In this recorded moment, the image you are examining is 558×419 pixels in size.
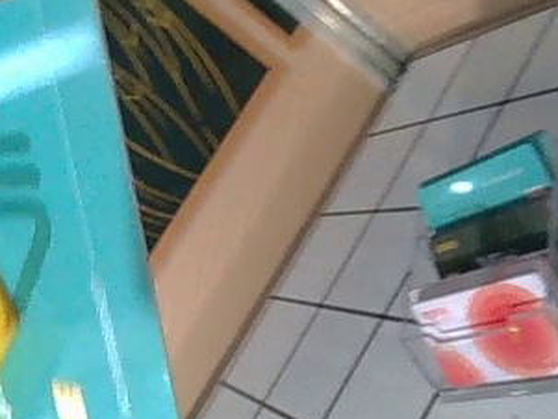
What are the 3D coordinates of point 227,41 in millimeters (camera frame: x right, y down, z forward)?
(-60, -184, 834)

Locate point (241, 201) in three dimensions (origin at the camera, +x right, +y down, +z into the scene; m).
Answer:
(-0.043, -0.008, 0.831)

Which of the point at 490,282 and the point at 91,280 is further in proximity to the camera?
the point at 490,282

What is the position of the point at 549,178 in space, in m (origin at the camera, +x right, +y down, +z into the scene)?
(0.139, -0.015, 0.398)

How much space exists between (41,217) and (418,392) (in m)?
0.388

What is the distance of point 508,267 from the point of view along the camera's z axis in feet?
1.275

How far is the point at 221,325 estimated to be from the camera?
81.4 centimetres

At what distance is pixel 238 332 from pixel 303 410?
21.7 centimetres

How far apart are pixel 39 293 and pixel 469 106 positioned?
57.2 cm

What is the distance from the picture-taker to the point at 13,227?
5.13 inches

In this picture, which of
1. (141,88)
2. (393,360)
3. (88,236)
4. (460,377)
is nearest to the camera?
(88,236)

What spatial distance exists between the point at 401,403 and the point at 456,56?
384mm

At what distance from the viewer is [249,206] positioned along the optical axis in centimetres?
83.4

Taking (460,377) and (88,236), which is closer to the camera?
(88,236)

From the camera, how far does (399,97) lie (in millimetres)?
795

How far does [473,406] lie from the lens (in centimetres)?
42.5

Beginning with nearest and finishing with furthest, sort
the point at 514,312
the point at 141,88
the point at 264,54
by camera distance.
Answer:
the point at 514,312 → the point at 141,88 → the point at 264,54

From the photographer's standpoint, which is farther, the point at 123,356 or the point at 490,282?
the point at 490,282

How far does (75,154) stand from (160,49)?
70.9 centimetres

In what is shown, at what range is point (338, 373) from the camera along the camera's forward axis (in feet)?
1.833

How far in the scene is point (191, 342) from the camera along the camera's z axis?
0.798 m

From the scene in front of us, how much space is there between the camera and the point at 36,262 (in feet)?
0.427

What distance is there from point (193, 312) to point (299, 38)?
33.7cm
